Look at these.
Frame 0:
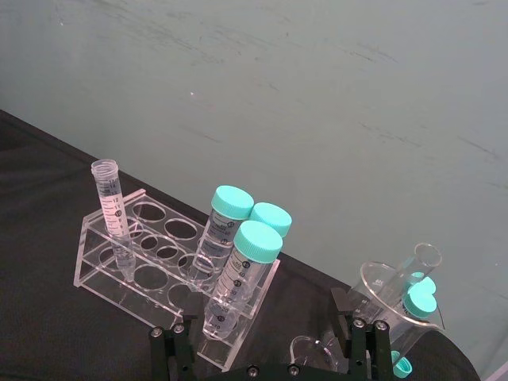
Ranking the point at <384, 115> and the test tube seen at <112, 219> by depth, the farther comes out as the point at <384, 115>.
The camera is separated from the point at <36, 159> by 0.419 m.
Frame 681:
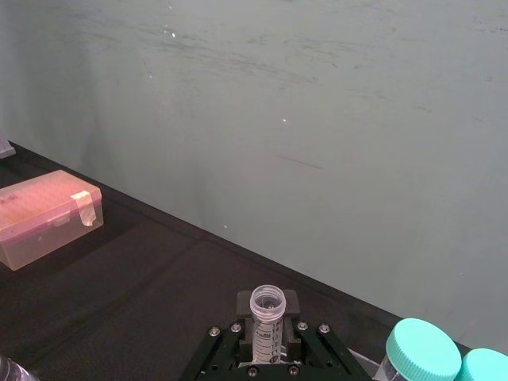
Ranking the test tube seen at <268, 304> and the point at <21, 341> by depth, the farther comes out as the point at <21, 341>.
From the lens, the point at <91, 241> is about 0.383 m away.
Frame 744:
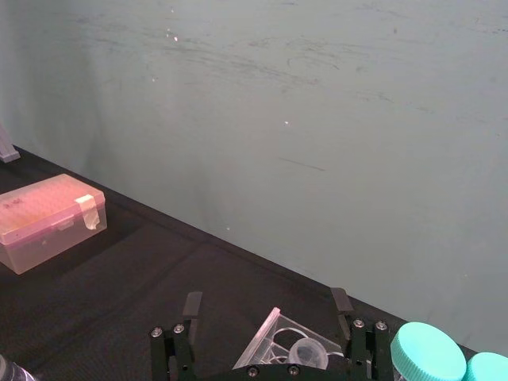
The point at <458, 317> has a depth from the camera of 0.676 m.
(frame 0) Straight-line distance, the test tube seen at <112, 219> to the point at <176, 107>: 0.583 m.
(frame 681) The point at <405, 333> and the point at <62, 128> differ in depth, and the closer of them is the point at <405, 333>.
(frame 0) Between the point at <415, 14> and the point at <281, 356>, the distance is 0.610 m.
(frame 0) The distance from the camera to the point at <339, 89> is 0.649 m.
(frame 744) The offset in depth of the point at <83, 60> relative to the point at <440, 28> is 0.407 m.
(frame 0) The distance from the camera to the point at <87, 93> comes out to 0.824 m.
